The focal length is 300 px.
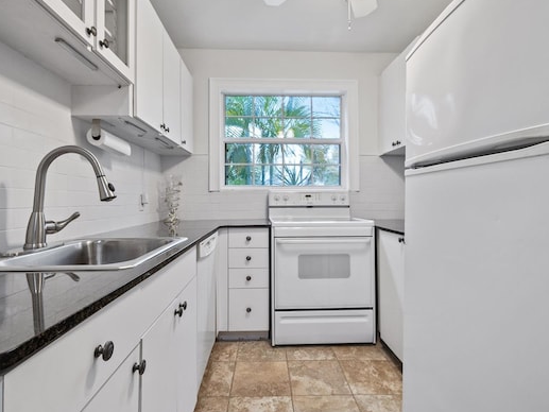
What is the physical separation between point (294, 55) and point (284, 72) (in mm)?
193

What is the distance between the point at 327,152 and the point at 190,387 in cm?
238

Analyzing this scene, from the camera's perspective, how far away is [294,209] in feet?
9.34

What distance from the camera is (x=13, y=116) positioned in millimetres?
1165

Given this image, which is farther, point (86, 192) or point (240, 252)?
point (240, 252)

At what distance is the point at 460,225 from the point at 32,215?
1432 mm

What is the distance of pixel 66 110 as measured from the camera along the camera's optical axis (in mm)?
1479

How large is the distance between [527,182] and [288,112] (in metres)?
2.66

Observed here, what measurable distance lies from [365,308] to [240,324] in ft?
3.17

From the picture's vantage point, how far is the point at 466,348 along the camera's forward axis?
810 mm

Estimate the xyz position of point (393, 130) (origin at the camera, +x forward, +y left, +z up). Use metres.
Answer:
(2.59, -1.03, 0.66)

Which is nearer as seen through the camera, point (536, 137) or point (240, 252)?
point (536, 137)

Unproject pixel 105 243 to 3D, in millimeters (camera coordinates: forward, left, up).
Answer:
(1490, 818, -182)

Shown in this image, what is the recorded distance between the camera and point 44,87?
132cm

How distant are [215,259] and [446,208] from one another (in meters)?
1.71

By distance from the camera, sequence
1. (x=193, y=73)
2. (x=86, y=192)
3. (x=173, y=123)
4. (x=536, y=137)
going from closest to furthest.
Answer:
(x=536, y=137) < (x=86, y=192) < (x=173, y=123) < (x=193, y=73)

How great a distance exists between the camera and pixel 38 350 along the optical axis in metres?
0.46

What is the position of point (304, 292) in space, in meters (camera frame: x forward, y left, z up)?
(2.29, -0.23, -0.65)

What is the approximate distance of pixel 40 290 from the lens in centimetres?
67

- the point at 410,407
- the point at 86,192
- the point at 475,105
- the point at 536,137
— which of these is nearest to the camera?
the point at 536,137

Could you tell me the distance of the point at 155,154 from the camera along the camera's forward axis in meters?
2.74

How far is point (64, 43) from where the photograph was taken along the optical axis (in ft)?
3.66

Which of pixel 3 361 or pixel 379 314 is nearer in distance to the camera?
pixel 3 361
